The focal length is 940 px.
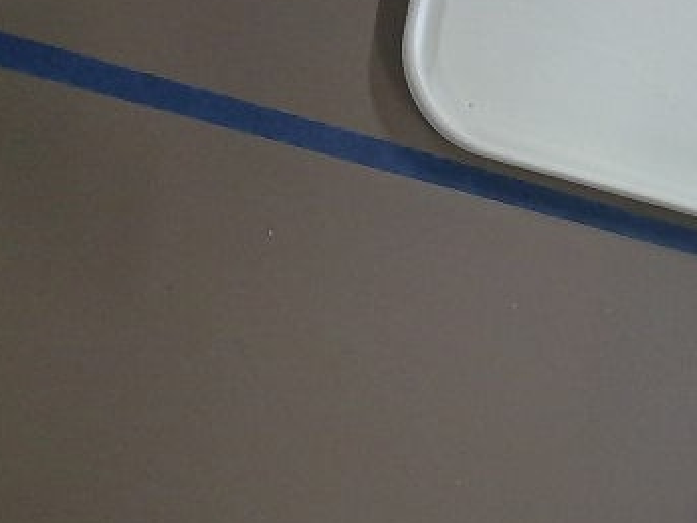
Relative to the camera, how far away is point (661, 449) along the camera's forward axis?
1.117 ft

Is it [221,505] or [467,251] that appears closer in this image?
[221,505]

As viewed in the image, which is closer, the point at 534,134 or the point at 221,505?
the point at 221,505

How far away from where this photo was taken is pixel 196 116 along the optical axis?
0.30m

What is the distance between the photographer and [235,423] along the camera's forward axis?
0.973ft

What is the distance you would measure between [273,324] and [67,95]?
91 mm

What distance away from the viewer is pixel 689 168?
349 millimetres

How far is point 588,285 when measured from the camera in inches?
13.21

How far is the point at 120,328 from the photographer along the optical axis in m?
0.29

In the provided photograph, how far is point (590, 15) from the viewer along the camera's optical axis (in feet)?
1.12

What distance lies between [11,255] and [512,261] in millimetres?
161

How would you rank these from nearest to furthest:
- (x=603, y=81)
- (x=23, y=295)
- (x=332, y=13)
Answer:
(x=23, y=295), (x=332, y=13), (x=603, y=81)

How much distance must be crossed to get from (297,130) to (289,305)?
2.23 inches

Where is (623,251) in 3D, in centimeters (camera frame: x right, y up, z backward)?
(10.2, 0.4, -34.0)

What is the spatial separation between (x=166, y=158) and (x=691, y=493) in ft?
0.74

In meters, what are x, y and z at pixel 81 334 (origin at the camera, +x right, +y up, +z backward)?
(-0.078, -0.022, -0.286)

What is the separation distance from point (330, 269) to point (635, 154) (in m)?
0.12

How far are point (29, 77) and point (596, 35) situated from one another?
7.62 inches

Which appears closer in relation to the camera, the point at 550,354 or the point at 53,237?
the point at 53,237

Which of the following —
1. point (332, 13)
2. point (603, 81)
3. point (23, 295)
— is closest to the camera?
point (23, 295)

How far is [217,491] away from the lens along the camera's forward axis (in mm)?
294

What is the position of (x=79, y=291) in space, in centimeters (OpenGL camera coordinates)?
(-7.9, -0.9, -28.6)

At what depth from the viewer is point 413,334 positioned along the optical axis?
12.40 inches
